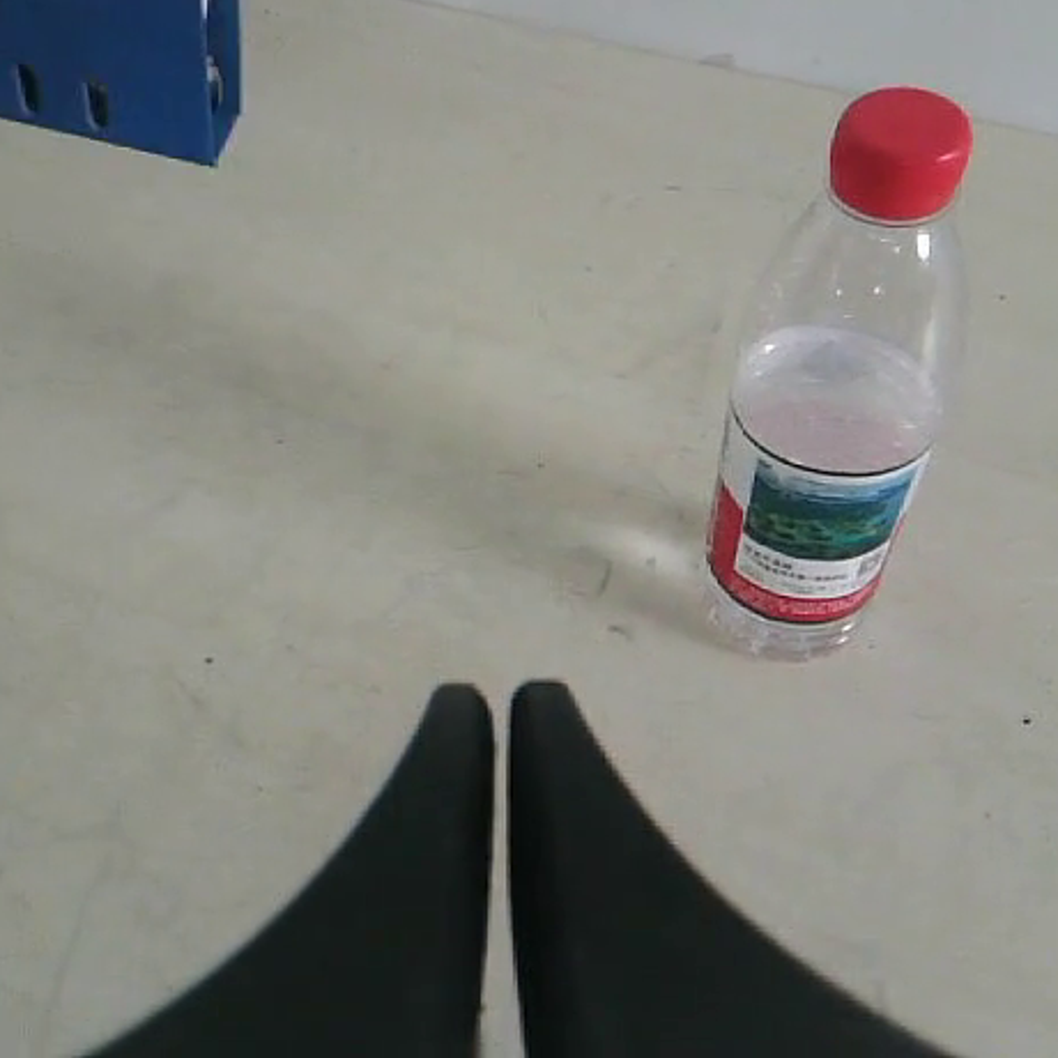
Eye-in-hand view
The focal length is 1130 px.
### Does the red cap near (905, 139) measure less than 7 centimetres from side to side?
yes

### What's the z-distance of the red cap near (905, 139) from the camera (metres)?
0.273

